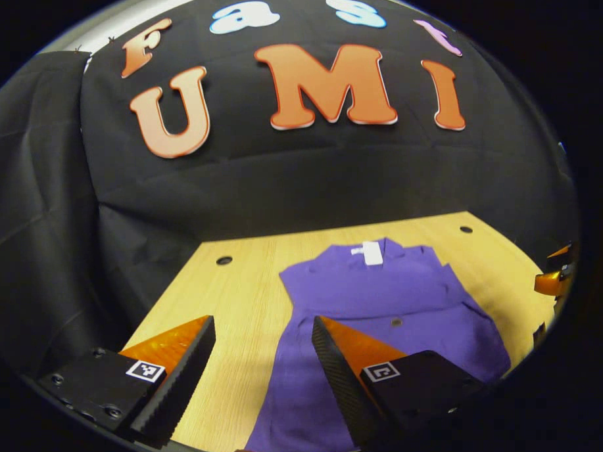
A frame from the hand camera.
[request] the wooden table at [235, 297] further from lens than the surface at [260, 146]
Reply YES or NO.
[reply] NO
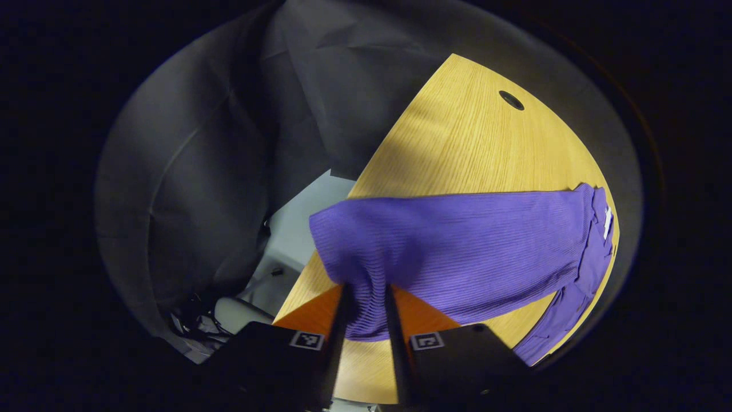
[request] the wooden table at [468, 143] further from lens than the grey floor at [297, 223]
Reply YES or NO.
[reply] NO
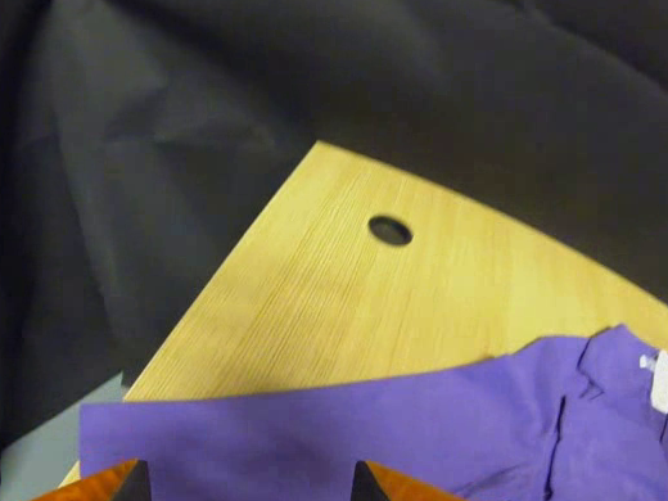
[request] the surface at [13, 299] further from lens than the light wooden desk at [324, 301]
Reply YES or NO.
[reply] YES
